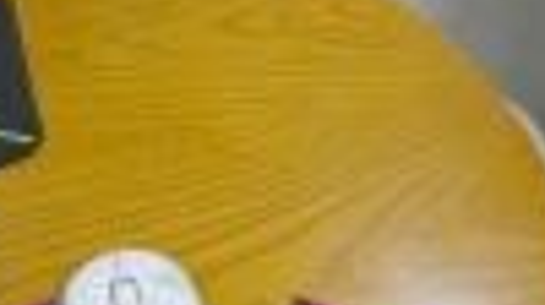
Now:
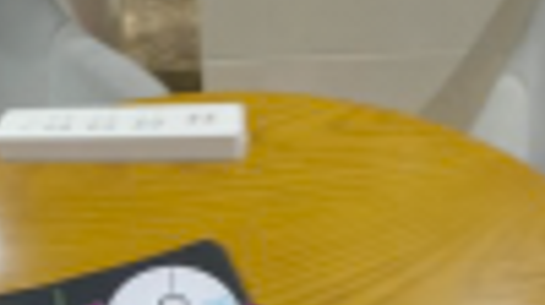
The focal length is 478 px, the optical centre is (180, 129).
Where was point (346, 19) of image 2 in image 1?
out of view
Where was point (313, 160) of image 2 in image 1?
out of view
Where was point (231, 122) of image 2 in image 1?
out of view
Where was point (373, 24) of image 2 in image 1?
out of view
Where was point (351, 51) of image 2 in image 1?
out of view
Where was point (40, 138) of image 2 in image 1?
out of view
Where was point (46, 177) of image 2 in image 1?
out of view
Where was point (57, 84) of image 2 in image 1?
out of view
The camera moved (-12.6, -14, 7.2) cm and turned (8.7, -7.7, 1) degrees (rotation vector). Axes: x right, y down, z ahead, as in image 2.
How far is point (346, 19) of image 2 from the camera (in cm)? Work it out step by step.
Same point in image 1: out of view, so can't triangulate
Estimated depth ≈ 85.2 cm
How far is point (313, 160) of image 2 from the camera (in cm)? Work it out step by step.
Same point in image 1: out of view, so can't triangulate
Estimated depth ≈ 41.4 cm
